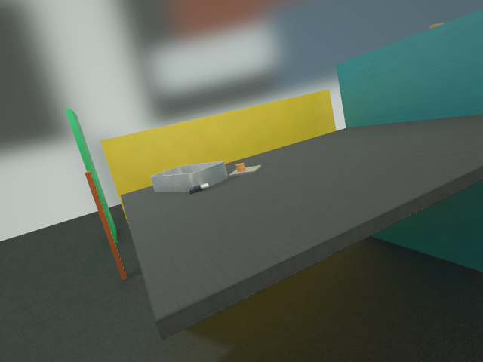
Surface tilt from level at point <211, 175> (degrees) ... 90
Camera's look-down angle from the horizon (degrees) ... 12
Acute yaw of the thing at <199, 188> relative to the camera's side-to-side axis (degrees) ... 15
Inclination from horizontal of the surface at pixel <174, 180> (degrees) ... 90
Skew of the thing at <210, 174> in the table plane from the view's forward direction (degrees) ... 46
